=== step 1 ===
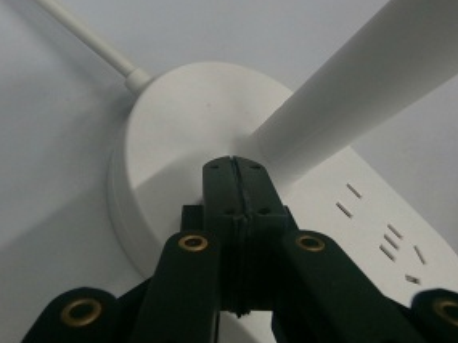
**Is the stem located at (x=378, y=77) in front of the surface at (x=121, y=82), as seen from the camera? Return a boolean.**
true

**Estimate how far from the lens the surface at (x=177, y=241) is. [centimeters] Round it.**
7 centimeters

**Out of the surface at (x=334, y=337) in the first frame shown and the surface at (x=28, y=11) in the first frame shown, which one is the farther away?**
the surface at (x=28, y=11) in the first frame shown

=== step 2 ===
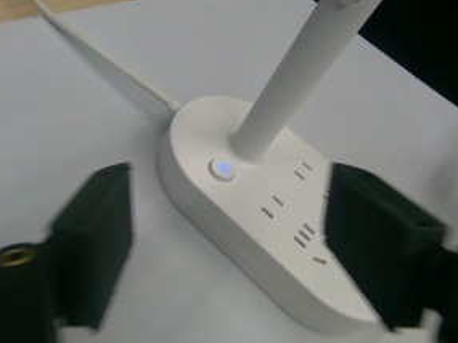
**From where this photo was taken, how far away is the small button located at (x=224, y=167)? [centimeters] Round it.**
21 centimeters

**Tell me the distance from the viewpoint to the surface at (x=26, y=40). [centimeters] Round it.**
25 centimeters

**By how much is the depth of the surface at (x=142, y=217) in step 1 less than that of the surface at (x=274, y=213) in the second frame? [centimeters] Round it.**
10 centimeters

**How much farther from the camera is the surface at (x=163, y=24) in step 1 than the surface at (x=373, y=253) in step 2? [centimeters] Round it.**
10 centimeters

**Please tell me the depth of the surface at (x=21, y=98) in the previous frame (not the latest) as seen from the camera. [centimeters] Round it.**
13 centimeters

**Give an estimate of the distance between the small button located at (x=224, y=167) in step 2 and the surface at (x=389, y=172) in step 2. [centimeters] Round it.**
19 centimeters

